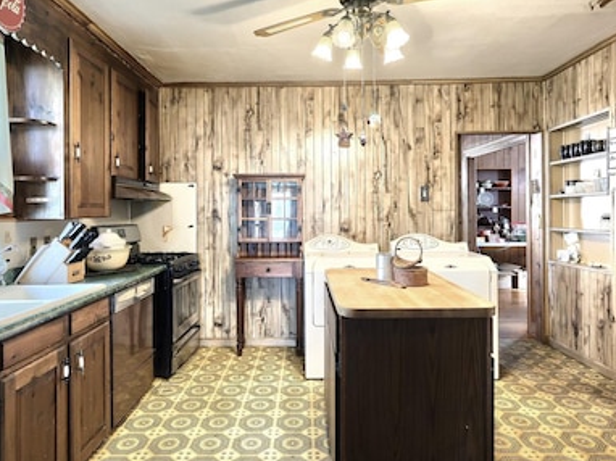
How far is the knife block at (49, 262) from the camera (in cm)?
247.3
